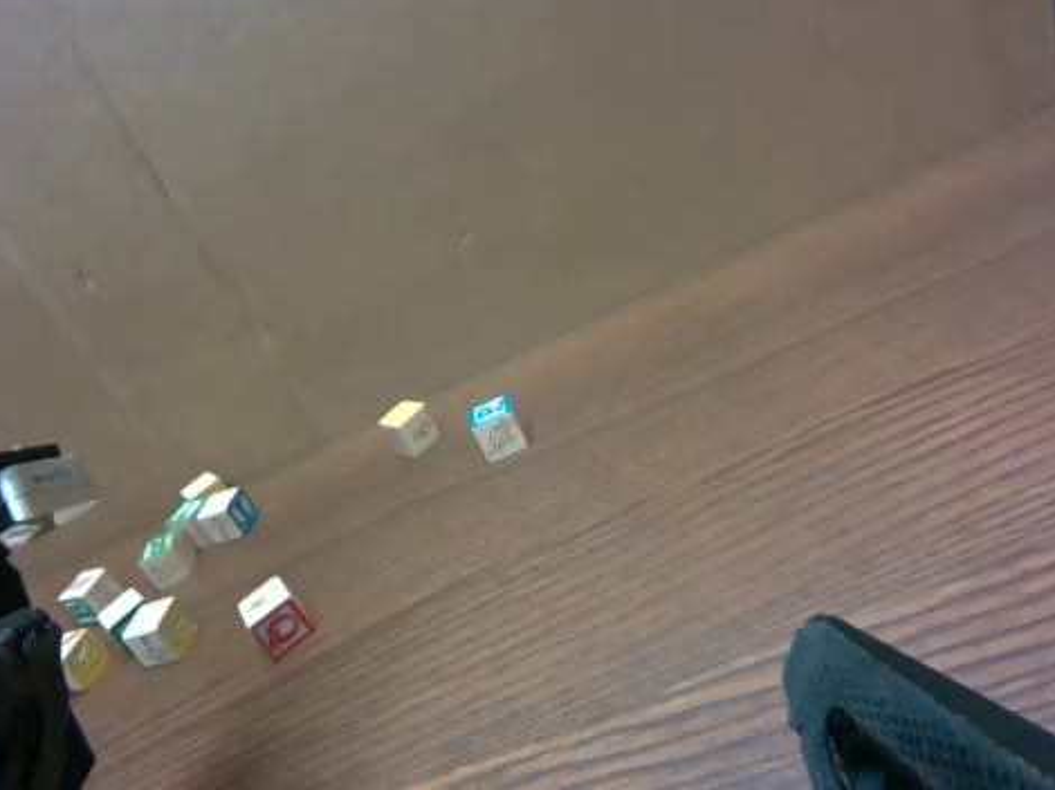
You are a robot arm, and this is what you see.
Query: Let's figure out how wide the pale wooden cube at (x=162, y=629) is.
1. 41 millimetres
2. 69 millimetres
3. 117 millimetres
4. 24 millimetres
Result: 1. 41 millimetres
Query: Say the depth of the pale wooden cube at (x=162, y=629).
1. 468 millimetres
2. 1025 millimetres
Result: 1. 468 millimetres
